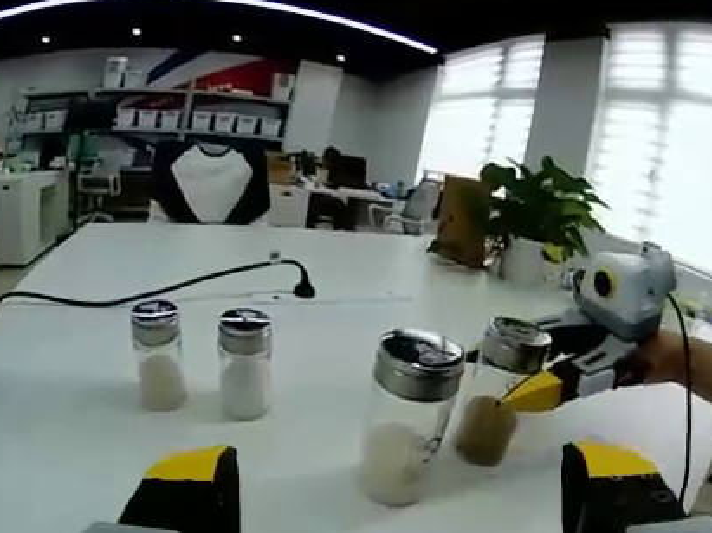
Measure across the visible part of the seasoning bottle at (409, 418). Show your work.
True span ≈ 4.7 cm
Opposite edges: (370, 411), (445, 426)
Span in the image = √((445 - 370)² + (426 - 411)²) = 76 px
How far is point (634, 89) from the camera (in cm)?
194.1
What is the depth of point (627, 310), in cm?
26.1
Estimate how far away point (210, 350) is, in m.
0.37
